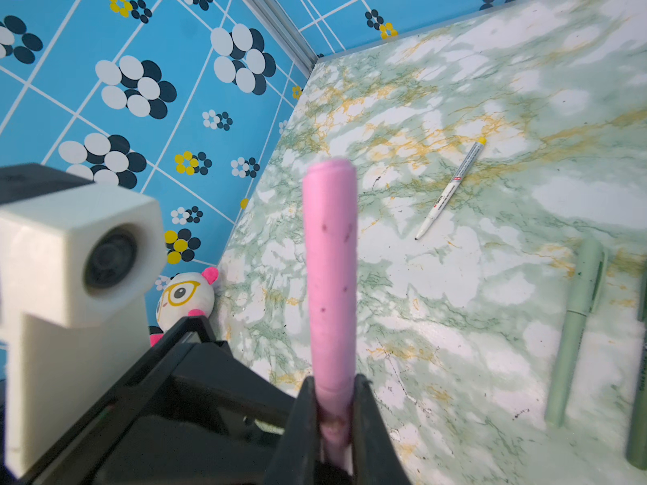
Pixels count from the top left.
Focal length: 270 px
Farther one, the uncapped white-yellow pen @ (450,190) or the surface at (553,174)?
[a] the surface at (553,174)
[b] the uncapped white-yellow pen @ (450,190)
[b]

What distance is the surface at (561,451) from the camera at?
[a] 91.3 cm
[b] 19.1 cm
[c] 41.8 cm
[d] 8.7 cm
[b]

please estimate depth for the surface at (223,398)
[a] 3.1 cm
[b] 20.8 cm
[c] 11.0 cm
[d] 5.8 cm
[c]

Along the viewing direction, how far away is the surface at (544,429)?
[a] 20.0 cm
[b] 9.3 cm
[a]

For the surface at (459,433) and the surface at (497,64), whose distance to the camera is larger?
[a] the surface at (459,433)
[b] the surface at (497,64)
[b]

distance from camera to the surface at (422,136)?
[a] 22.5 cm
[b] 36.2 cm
[b]

